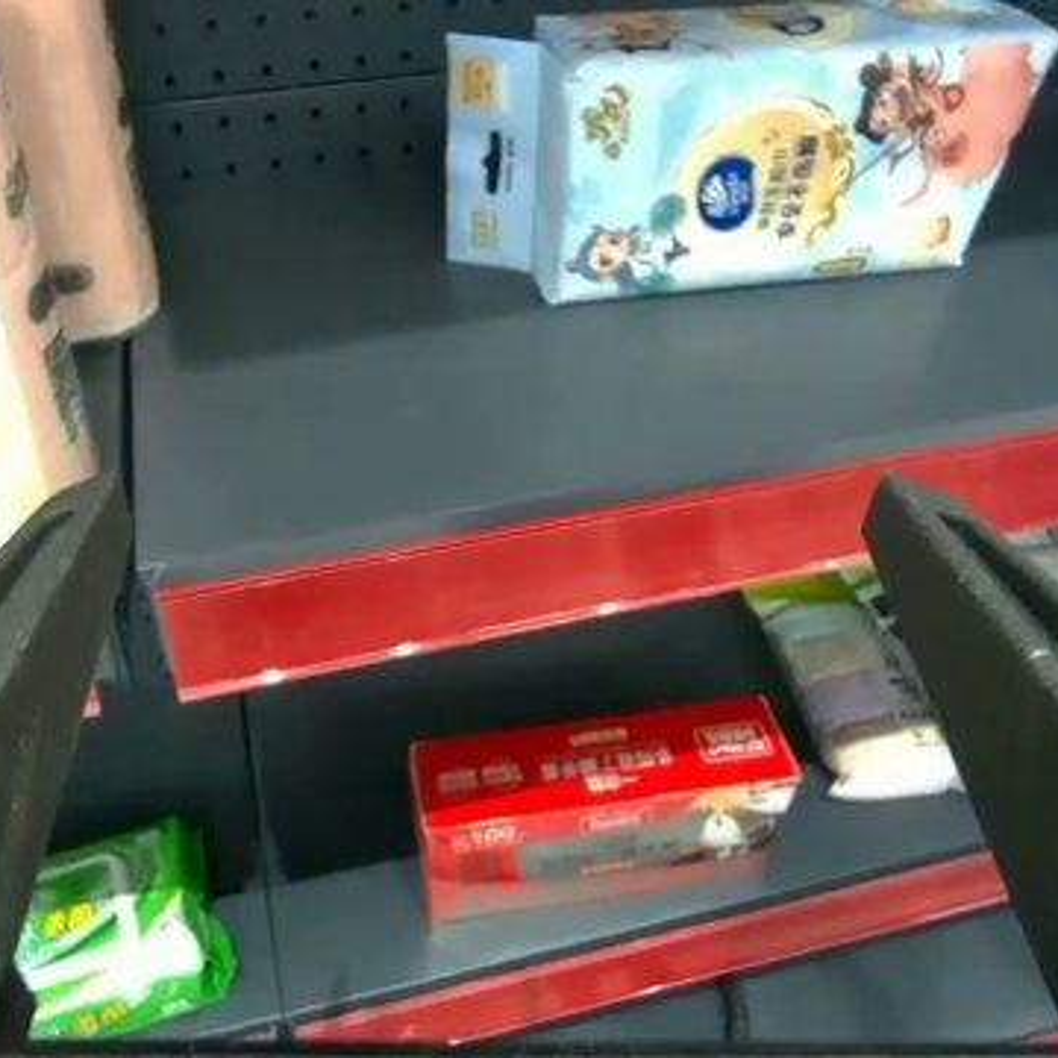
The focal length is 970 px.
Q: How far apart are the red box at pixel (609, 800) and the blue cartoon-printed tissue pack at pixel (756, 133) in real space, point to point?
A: Around 37.9 centimeters, point to point.
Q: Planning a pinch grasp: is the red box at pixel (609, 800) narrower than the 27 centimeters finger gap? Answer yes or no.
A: yes
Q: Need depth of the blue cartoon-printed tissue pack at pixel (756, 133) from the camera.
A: It's about 39.5 centimeters away.
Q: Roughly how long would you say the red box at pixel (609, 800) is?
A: Around 23.6 centimeters, longest side.
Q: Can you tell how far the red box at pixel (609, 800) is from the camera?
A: 58.9 centimeters or so.
